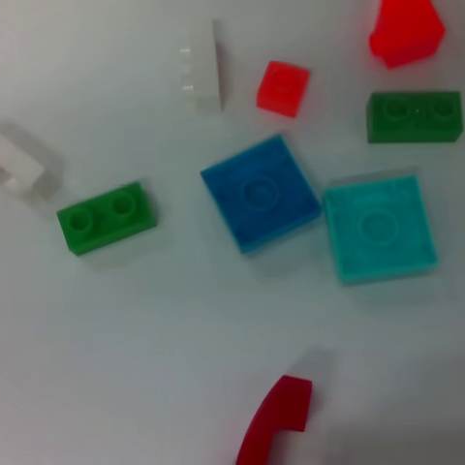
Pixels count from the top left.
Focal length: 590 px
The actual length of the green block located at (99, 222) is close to 1.2 inches.
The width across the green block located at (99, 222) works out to 0.7 inches.
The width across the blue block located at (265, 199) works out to 1.2 inches.
